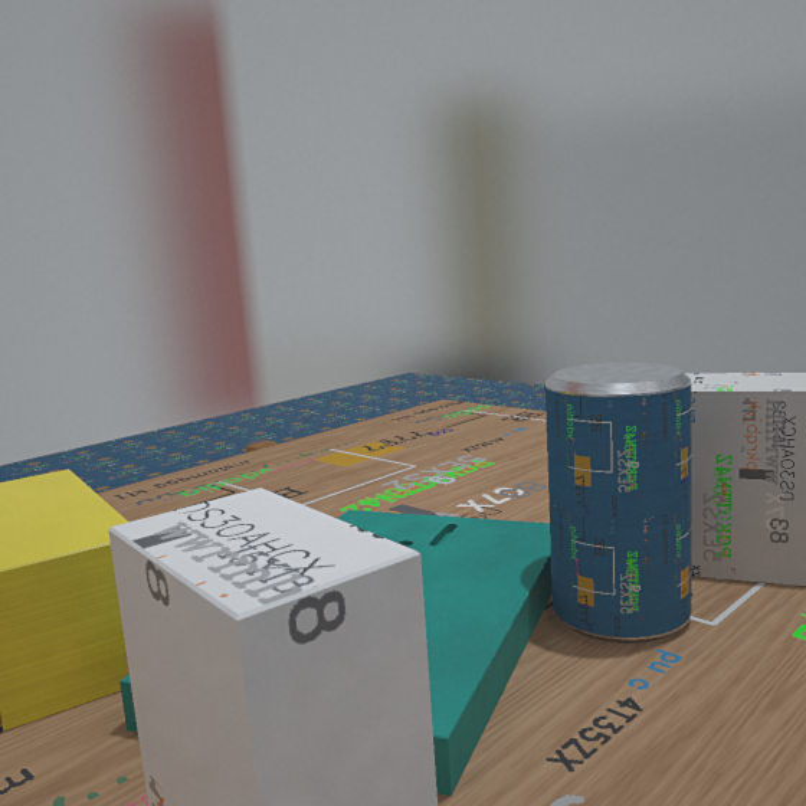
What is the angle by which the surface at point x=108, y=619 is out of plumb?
0°
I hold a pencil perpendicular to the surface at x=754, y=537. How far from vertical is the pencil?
90°
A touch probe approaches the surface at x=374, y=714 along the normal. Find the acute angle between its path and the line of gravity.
90°
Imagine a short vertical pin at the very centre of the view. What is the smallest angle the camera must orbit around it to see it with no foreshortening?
11°
